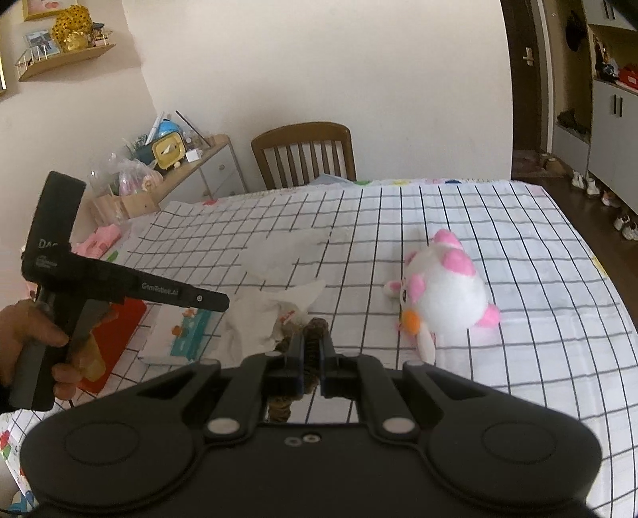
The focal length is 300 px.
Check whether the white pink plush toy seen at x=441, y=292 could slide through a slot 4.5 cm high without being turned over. no
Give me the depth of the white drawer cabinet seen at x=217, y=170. 115.5 cm
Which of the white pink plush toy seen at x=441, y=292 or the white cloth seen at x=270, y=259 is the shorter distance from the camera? the white pink plush toy
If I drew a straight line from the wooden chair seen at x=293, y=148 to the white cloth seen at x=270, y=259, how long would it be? 90.6 cm
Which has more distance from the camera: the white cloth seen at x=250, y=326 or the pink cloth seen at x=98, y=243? the pink cloth
